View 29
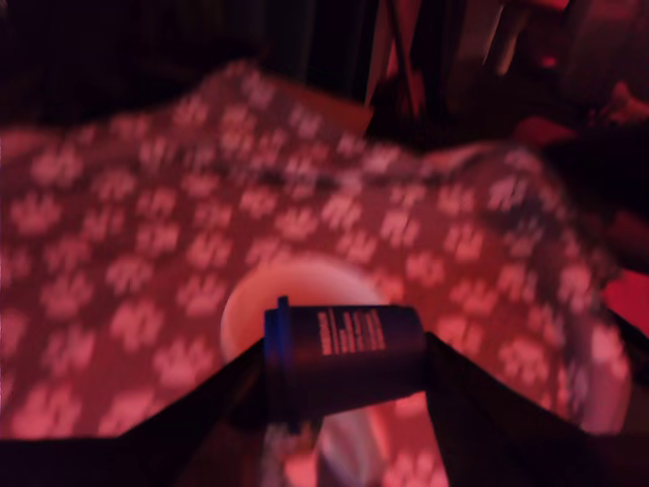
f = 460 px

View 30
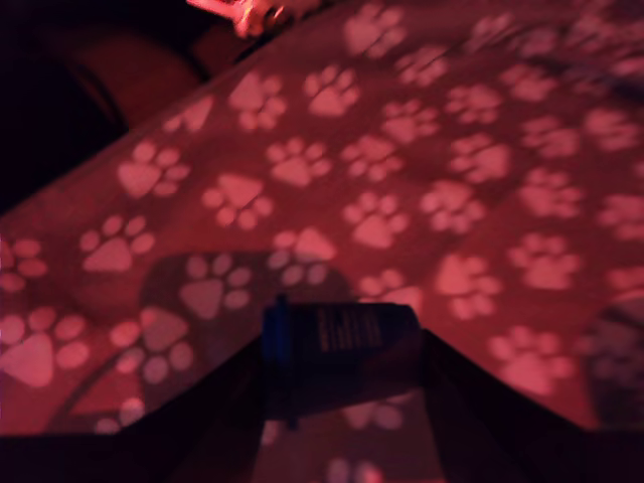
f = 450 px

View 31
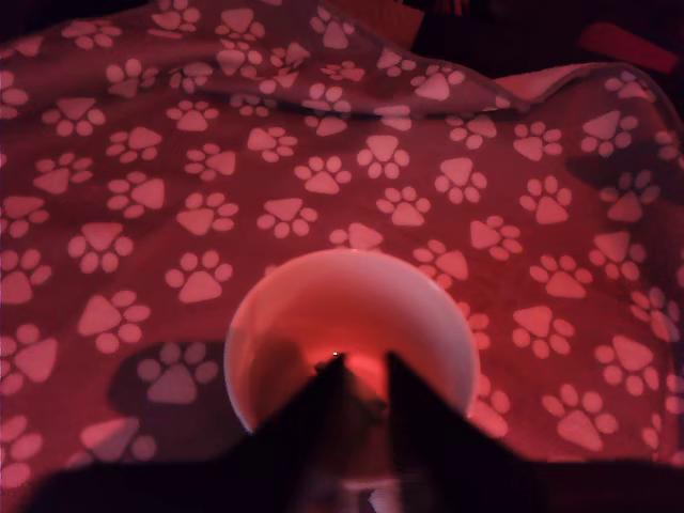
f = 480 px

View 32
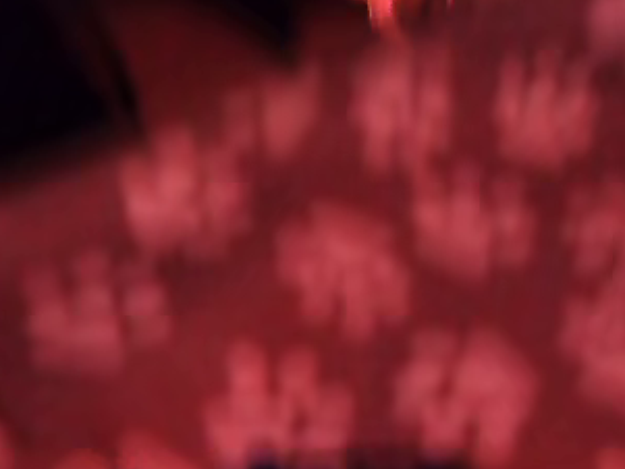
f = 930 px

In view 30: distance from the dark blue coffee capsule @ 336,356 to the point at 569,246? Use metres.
0.179
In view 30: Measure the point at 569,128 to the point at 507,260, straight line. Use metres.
0.104
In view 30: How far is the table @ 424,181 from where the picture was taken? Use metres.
0.250
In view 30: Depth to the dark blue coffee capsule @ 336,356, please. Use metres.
0.110
